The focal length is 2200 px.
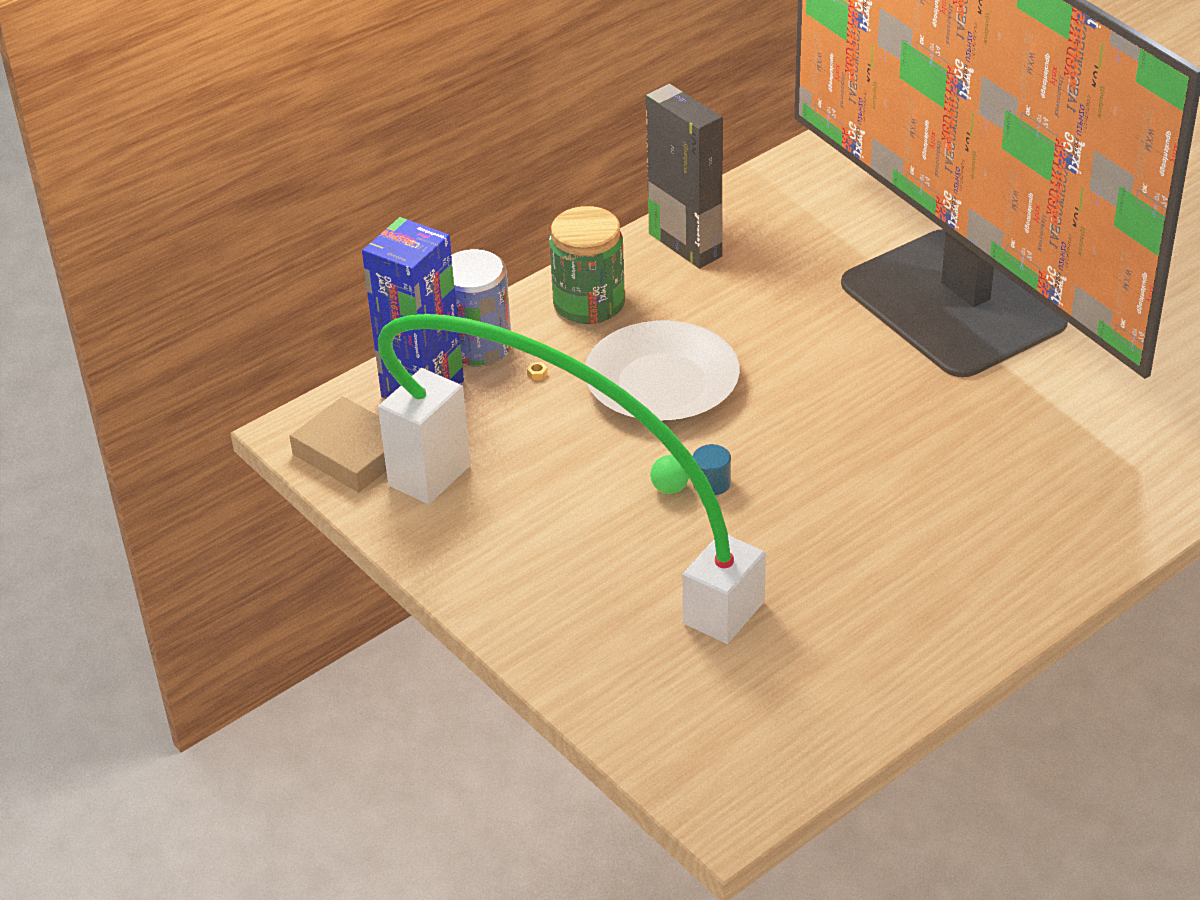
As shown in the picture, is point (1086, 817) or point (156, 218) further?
point (1086, 817)

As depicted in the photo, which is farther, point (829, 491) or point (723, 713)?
point (829, 491)

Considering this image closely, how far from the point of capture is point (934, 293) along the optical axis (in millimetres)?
2459

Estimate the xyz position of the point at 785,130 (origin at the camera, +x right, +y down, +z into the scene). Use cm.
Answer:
(27.4, -47.1, 324.8)

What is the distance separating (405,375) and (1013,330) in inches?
27.18

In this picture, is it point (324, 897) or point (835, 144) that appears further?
point (324, 897)

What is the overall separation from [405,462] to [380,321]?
0.545 feet

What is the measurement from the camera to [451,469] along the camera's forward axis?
7.399ft

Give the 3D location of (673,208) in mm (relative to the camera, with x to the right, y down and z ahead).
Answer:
(84, -275, 2507)

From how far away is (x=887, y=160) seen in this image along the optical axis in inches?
96.41

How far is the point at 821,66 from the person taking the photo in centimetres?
248.6

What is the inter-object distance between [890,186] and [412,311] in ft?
1.899

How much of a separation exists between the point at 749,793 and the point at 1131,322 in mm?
634

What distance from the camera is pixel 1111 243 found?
2172mm

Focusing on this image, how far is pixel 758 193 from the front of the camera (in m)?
2.629

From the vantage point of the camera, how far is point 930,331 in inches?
94.88

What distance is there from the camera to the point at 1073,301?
2262 mm
